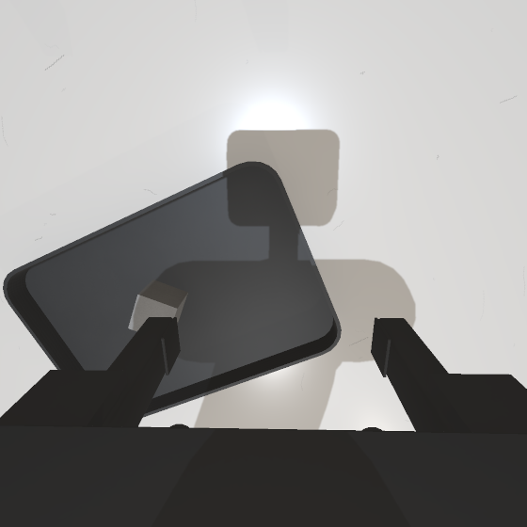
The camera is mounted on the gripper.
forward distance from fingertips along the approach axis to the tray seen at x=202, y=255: 6.9 centimeters
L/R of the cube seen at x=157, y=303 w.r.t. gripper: left
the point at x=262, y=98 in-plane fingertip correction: 0.8 centimeters left and 9.7 centimeters up
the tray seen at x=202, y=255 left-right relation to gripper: left
